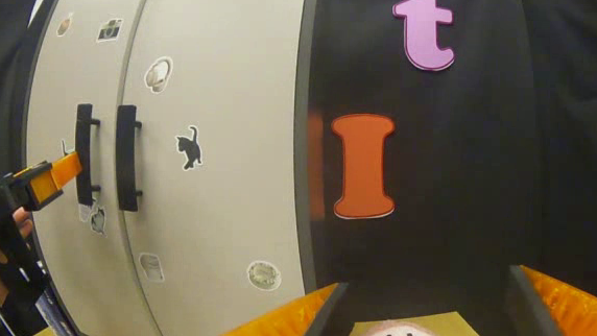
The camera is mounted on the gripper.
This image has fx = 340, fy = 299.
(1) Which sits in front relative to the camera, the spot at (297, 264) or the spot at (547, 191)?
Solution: The spot at (297, 264), I think.
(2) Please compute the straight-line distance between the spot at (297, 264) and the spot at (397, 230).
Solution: I get 554 millimeters.
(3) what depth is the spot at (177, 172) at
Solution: Depth: 424 millimeters.
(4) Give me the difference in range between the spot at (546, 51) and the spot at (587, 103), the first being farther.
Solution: Depth difference is 132 millimeters.
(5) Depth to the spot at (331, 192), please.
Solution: That's 885 millimeters.
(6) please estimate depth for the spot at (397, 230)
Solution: I'd estimate 894 millimeters.
